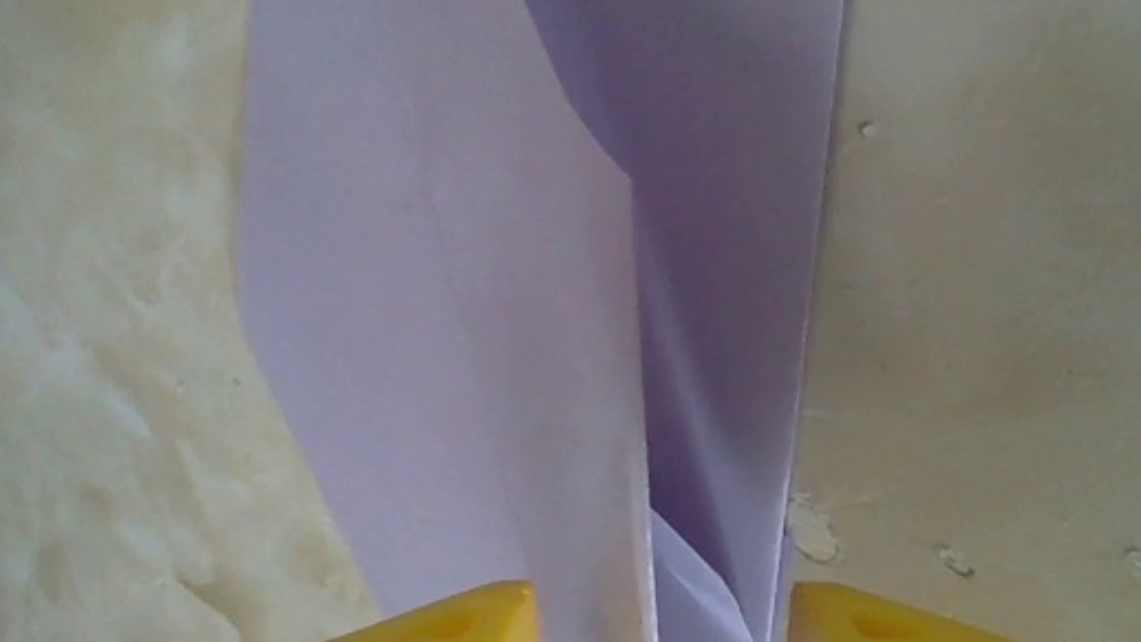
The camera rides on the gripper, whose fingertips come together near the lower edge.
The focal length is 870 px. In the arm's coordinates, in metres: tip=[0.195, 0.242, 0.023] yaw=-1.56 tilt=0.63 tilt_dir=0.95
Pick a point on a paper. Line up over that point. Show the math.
Paper: pixel (446, 272)
Spot straight below the gripper: (725, 578)
Offset right in the picture ≈ -0.044 m
Offset up in the picture ≈ 0.036 m
Picture right, in the arm's axes = (cos(yaw), sin(yaw)) = (cos(-1.56), sin(-1.56)) = (0.011, -1.000)
Picture up, in the arm's axes = (-sin(yaw), cos(yaw)) = (1.000, 0.011)
Move = offset right × picture right + offset up × picture up = -0.044 × (0.011, -1.000) + 0.036 × (1.000, 0.011) = (0.036, 0.044) m
Target = tip + move = (0.195, 0.242) + (0.036, 0.044) = (0.231, 0.286) m
Distance to move = √(0.036² + 0.044²) = 0.057 m
Lined up to begin with (within 0.02 m)? 0.057 ≥ 0.02, so no
